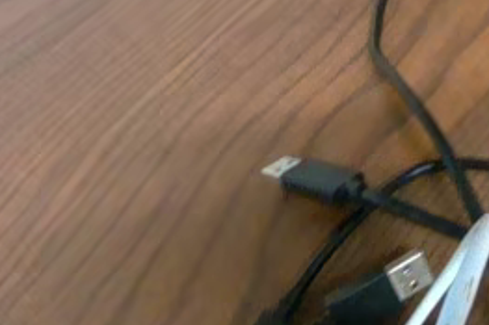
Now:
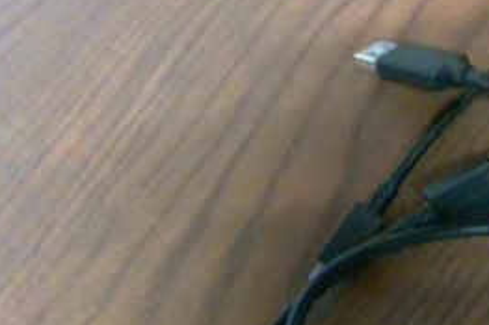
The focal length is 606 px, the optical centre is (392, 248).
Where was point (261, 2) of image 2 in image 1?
[174, 116]
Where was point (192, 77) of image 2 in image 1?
[106, 187]
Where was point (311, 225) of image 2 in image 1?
out of view
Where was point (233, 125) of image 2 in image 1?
[146, 234]
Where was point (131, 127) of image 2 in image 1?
[42, 236]
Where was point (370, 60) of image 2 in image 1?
[276, 175]
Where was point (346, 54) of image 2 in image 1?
[255, 168]
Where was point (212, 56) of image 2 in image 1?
[126, 167]
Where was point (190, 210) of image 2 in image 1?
[101, 319]
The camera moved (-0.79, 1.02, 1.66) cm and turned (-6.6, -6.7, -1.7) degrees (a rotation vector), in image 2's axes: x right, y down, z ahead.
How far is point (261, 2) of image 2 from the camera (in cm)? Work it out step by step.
In image 1: (174, 116)
Lens distortion: small
Without the rotation = (174, 116) rotated by (6.6, 6.7, 1.7) degrees = (251, 41)
Parallax in y = 41 - 2 = 39 px
Pixels from centre = 41 - 248 = -207 px
Depth = (focal length * move down - pixels from centre * move ahead) / parallax = (606 * 1.02 - (-207) * 1.66) / 39 = (618.12 - (-343.62)) / 39 = 961.74 / 39 = 24.7 cm
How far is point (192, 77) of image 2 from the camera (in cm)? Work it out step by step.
In image 1: (106, 187)
Lens distortion: small
Without the rotation = (106, 187) rotated by (6.6, 6.7, 1.7) degrees = (187, 113)
Parallax in y = 113 - 77 = 36 px
Pixels from centre = 113 - 248 = -135 px
Depth = (focal length * move down - pixels from centre * move ahead) / parallax = (606 * 1.02 - (-135) * 1.66) / 36 = (618.12 - (-224.1)) / 36 = 842.22 / 36 = 23.4 cm
